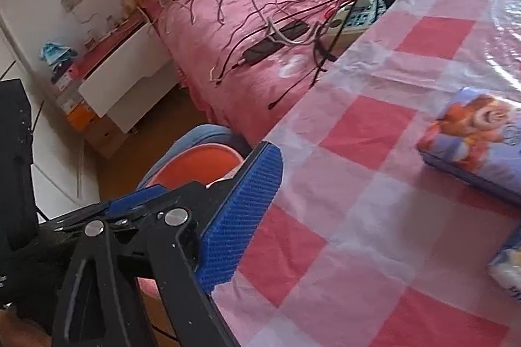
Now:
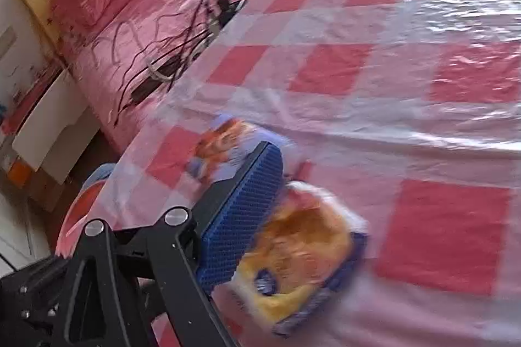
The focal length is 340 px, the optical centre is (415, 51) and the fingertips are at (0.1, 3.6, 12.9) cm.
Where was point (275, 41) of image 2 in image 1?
[481, 17]
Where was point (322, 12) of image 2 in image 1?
out of view
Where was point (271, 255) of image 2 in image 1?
out of view
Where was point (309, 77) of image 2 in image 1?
out of view
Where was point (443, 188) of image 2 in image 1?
out of view
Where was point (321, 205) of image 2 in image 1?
out of view
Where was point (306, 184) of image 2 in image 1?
out of view
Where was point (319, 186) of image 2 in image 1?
out of view
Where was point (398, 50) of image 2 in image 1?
out of view
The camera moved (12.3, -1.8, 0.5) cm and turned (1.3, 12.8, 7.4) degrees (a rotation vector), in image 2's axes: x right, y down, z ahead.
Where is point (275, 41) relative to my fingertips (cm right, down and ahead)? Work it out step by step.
In image 1: (481, 17)
Lens distortion: too large to triangulate
Estimated depth: about 31.0 cm
Right of the camera: about -13.6 cm
Down from the camera: about -1.0 cm
From the fingertips = (right, down, depth) - fingertips = (-13.6, -1.0, 31.0) - (0.1, 3.6, 12.9) = (-13.7, -4.6, 18.1) cm
Between the fingers? no
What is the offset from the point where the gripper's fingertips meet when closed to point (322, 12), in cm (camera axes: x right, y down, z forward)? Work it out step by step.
In image 1: out of view, so can't triangulate
Estimated depth: about 32.7 cm
Right of the camera: about -9.2 cm
Down from the camera: about -3.8 cm
From the fingertips = (right, down, depth) - fingertips = (-9.2, -3.8, 32.7) - (0.1, 3.6, 12.9) = (-9.3, -7.4, 19.8) cm
Between the fingers? no
